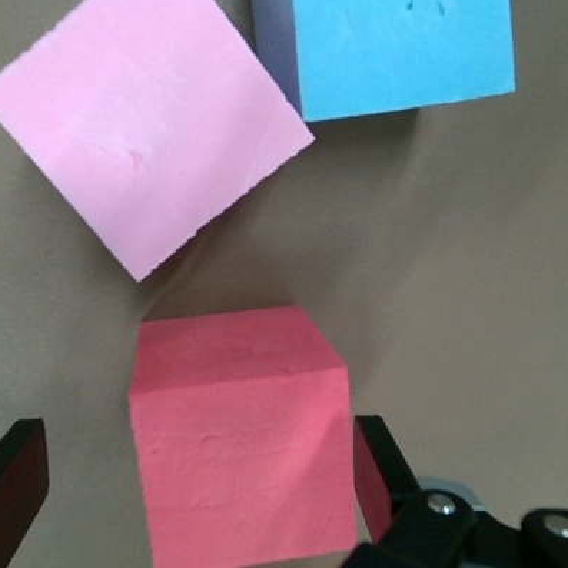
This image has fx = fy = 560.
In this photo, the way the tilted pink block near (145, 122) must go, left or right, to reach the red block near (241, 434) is right.
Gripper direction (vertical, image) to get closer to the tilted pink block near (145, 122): up.
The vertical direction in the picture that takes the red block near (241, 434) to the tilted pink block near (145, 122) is up.
